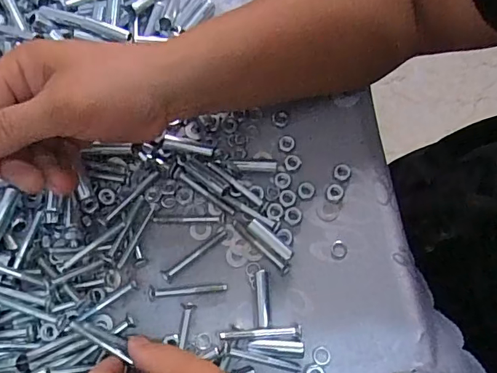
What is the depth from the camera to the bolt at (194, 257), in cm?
35.1
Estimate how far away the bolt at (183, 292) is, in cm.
34.2
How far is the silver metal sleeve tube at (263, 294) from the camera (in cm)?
33.6
